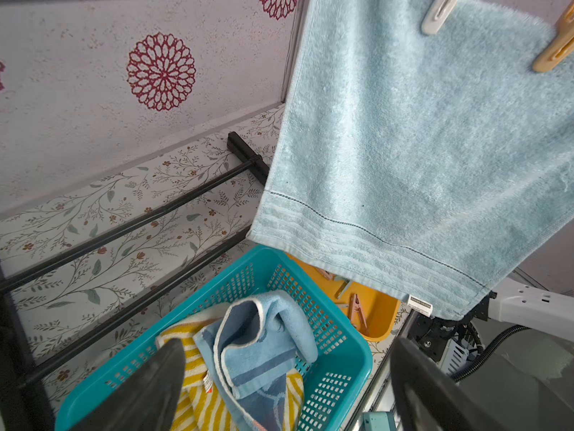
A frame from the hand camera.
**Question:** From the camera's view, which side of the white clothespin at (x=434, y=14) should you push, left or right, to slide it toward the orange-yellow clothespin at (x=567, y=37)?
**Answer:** left

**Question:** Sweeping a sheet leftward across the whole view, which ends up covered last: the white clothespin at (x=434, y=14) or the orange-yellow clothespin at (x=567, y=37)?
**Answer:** the white clothespin

